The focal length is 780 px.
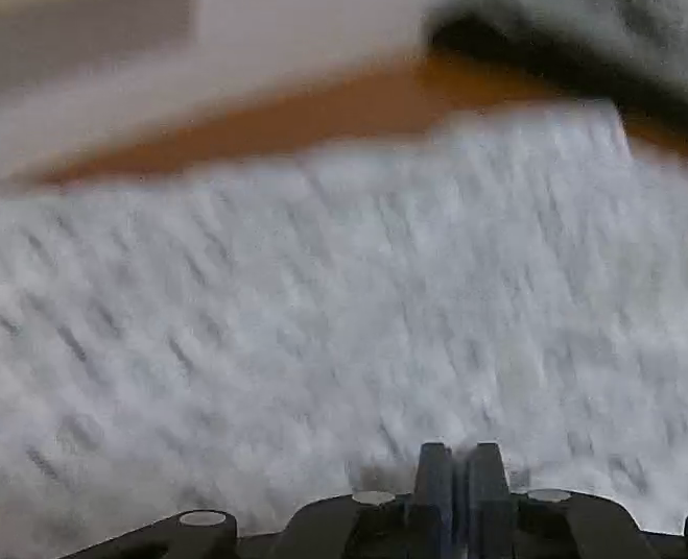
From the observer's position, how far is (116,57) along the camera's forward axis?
1.104 feet

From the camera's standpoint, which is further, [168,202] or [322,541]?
[168,202]

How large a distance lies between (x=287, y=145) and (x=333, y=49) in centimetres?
12.0

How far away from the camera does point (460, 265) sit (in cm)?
26.9

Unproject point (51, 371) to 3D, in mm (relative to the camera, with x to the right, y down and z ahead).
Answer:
(-79, 24, 198)

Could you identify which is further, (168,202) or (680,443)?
(168,202)

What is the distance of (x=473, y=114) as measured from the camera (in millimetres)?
444

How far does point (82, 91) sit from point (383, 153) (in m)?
0.14

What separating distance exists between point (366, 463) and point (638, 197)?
22.6 cm

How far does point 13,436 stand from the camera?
177mm

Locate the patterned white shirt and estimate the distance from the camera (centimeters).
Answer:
(236, 333), 22.2 centimeters

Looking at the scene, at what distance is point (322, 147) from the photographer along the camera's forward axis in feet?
1.23

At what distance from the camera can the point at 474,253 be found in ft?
0.91

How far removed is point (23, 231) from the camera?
0.25 meters

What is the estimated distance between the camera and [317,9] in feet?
1.43

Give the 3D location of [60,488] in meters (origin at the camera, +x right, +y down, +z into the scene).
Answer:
(-0.066, 0.047, 0.166)

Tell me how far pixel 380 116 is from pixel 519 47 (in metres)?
0.16

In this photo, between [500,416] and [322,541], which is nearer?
[322,541]
